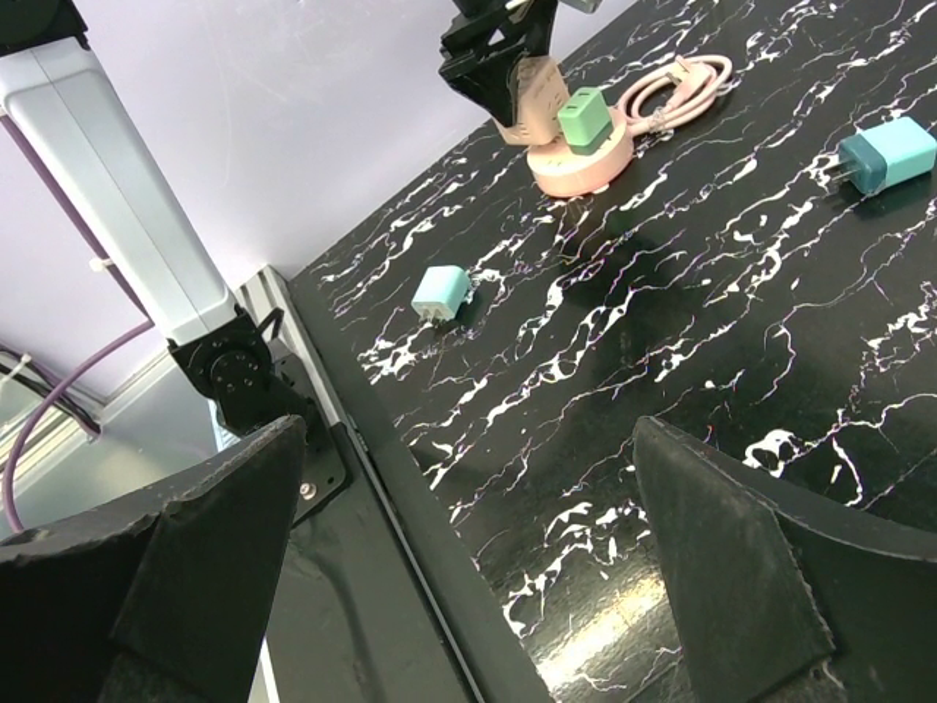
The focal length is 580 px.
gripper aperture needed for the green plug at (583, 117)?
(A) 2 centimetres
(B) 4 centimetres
B
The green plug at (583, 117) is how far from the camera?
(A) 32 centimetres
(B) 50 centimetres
B
